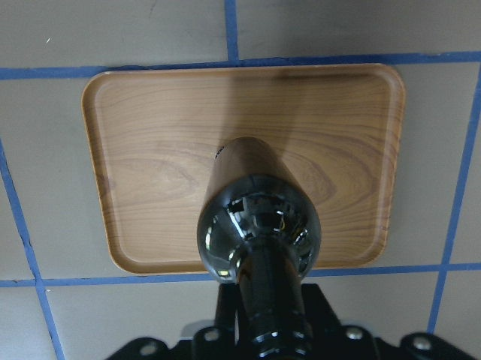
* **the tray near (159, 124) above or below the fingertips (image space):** above
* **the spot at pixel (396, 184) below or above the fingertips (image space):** above
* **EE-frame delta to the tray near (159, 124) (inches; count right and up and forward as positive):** [-4, 4, 8]
